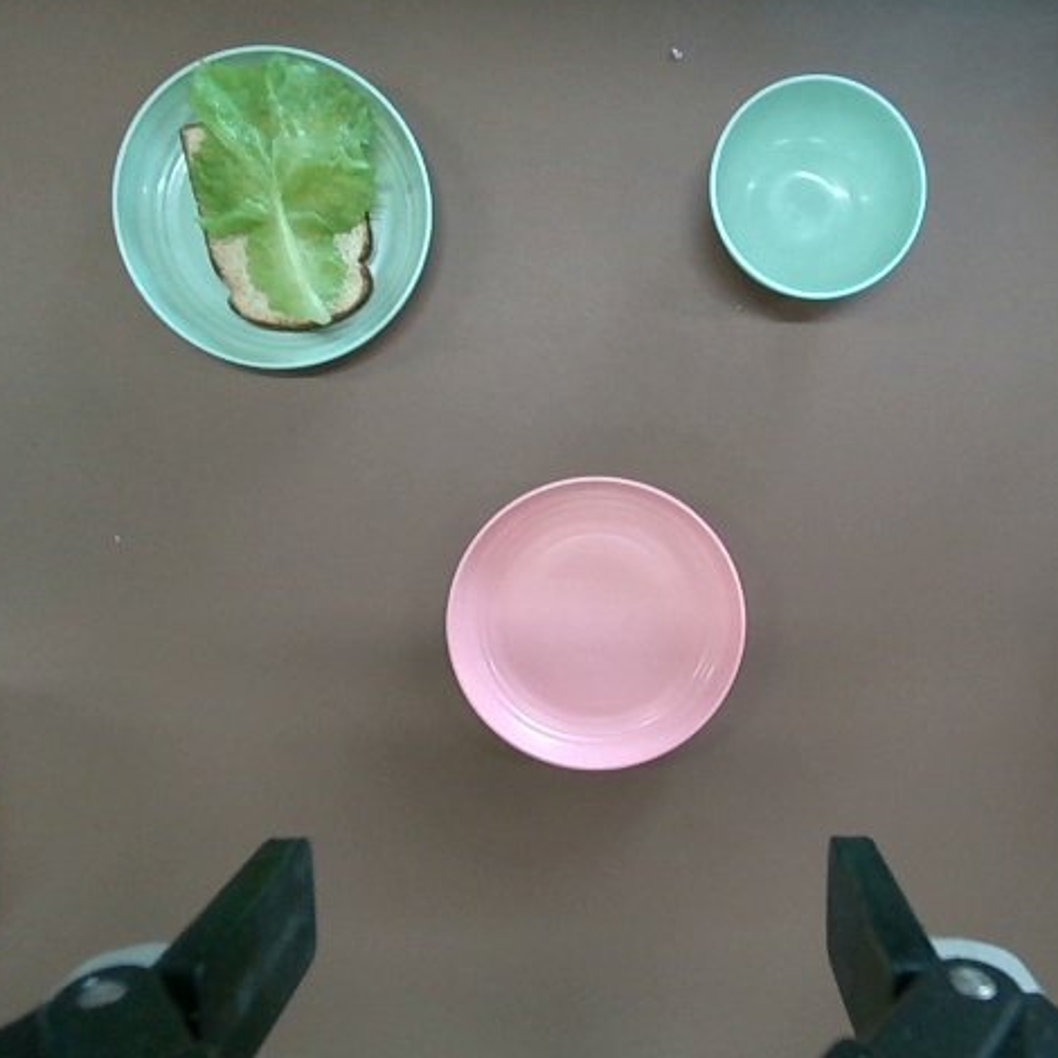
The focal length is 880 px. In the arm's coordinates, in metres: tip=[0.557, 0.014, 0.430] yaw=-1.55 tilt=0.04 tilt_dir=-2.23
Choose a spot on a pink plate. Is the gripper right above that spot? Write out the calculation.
Pink plate: at (597, 622)
Where the gripper would land: (593, 546)
Offset right in the picture ≈ 0.002 m
Offset up in the picture ≈ -0.052 m
Picture right, in the arm's axes = (cos(yaw), sin(yaw)) = (cos(-1.55), sin(-1.55)) = (0.021, -1.000)
Picture up, in the arm's axes = (-sin(yaw), cos(yaw)) = (1.000, 0.021)
Move = offset right · picture right + offset up · picture up = 0.002 · (0.021, -1.000) + (-0.052) · (1.000, 0.021) = (-0.052, -0.003) m
Goal = tip + move = (0.557, 0.014) + (-0.052, -0.003) = (0.505, 0.011) m
Distance to move = √((-0.052)² + (-0.003)²) = 0.052 m
Lined up (within 0.02 m)? 0.052 ≥ 0.02, so no
